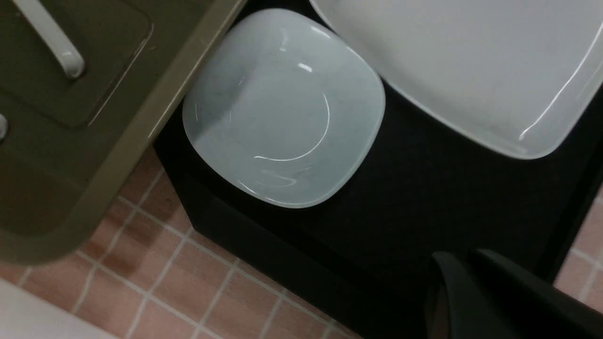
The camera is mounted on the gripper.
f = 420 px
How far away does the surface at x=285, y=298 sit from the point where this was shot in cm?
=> 29.9
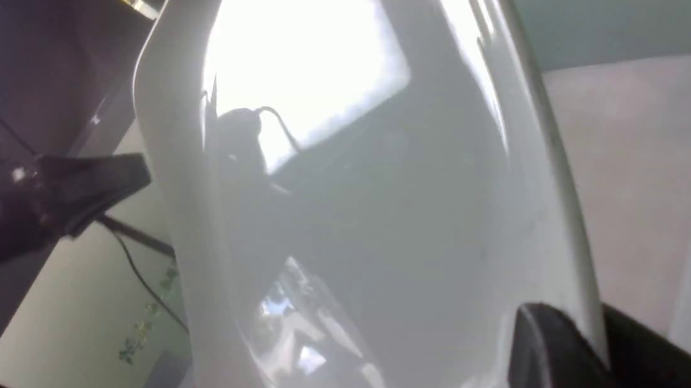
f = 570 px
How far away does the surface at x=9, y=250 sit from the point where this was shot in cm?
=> 42.2
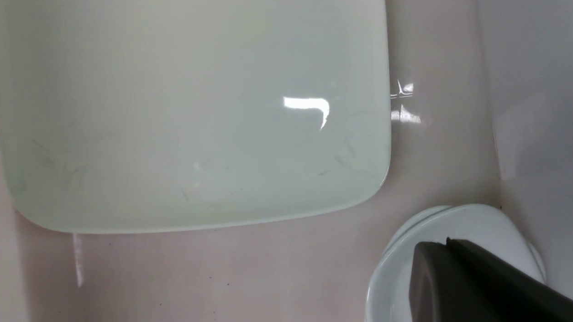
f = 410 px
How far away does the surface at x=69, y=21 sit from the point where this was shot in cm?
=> 25.9
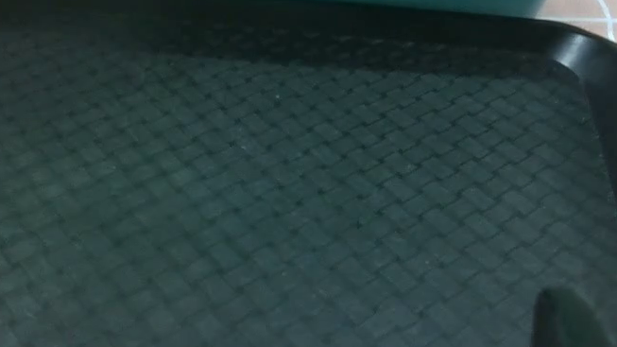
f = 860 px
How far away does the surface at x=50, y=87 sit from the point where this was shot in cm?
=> 37.4
